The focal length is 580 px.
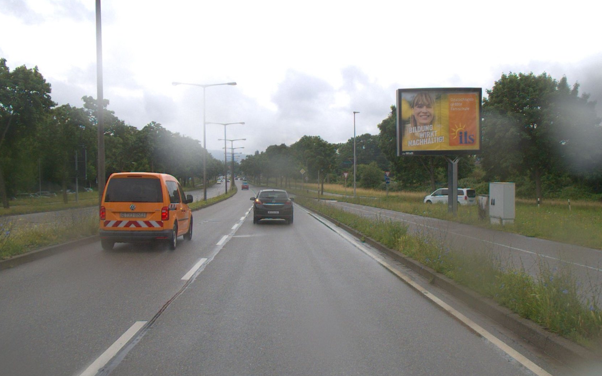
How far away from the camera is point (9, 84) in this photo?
38610 millimetres

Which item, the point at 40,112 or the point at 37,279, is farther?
the point at 40,112

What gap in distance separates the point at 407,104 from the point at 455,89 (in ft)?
7.41

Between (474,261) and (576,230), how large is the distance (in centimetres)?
659

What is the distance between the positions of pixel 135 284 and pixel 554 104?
164 ft

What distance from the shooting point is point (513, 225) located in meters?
17.4

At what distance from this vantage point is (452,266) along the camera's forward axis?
381 inches

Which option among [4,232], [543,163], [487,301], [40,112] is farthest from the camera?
[543,163]

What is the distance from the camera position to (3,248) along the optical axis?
37.4 feet

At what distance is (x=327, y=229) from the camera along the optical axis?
20535mm

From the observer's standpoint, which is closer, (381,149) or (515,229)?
(515,229)

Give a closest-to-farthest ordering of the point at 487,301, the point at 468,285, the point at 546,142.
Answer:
the point at 487,301
the point at 468,285
the point at 546,142

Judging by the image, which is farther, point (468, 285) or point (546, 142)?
point (546, 142)

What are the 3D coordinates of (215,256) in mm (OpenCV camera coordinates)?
(-1827, 1400, 12454)

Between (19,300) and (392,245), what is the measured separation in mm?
8588

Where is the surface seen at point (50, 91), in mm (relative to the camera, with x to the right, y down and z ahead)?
(-18186, -6706, 42114)

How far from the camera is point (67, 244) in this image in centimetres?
1378

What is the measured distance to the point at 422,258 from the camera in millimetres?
11165

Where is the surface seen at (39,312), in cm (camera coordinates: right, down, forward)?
(-313, 142, 690)

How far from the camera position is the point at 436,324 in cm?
651

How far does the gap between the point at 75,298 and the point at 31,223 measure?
19.0ft

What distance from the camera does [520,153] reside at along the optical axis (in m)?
52.2

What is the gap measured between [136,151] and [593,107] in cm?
5402
